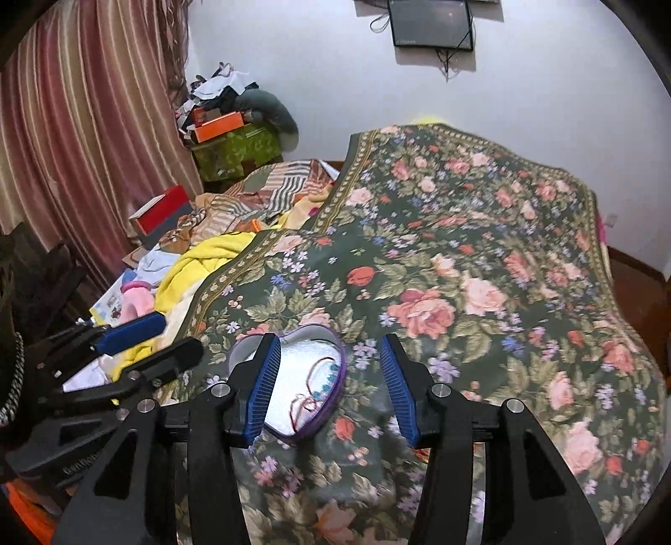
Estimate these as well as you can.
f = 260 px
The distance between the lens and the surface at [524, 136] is ninety centimetres.
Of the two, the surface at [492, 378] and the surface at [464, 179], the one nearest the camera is the surface at [492, 378].
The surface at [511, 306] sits twenty-two centimetres from the camera.
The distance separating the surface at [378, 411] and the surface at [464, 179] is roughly fifty-seven centimetres.
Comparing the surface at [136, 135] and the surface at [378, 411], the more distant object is the surface at [136, 135].
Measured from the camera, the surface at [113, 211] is one hundred sixteen centimetres away.
